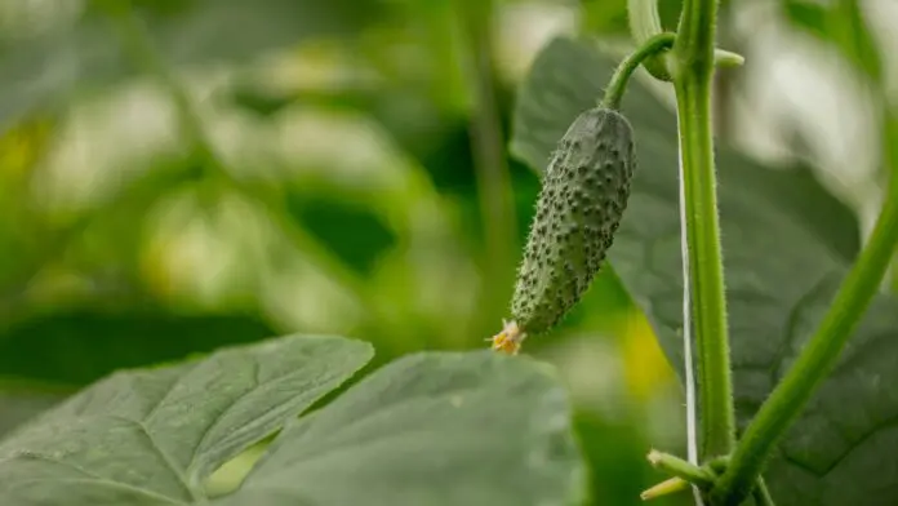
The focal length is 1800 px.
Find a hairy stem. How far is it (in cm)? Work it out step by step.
Position in the image: (632, 66)
Endpoints: (601, 103), (665, 34)
Span in pixels = sqrt((665 - 601)^2 + (103 - 34)^2) = 94 px
Real span: about 2.3 cm
Depth = focal length * real span / span in pixels = 1800 * 2.3 / 94 = 44.0 cm
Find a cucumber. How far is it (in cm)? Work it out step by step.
Position in the image: (572, 223)
Endpoints: (515, 353), (616, 112)
Span in pixels = sqrt((616 - 515)^2 + (353 - 112)^2) = 261 px
Real span: about 6.3 cm
Depth = focal length * real span / span in pixels = 1800 * 6.3 / 261 = 43.4 cm
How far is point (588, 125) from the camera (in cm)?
43.7
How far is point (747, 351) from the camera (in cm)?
52.5
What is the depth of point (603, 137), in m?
0.433
